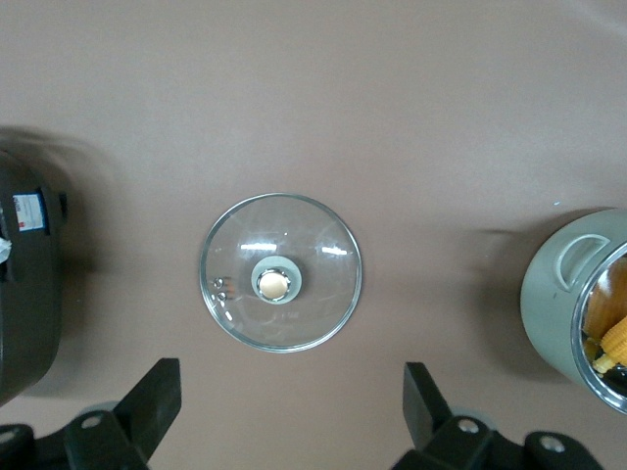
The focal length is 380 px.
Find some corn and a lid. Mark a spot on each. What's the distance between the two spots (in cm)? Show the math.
Corn: at (603, 362), depth: about 49.7 cm
Lid: at (281, 259), depth: about 53.0 cm
Gap in the image plane: about 44.9 cm
Depth gap = 53.0 - 49.7 = 3.3 cm
Straight-line distance = sqrt(gap in the image plane^2 + depth gap^2) = sqrt(44.9^2 + 3.3^2) = 45.0 cm
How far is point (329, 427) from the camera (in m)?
0.599
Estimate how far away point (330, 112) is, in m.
0.535
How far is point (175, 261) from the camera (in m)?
0.571
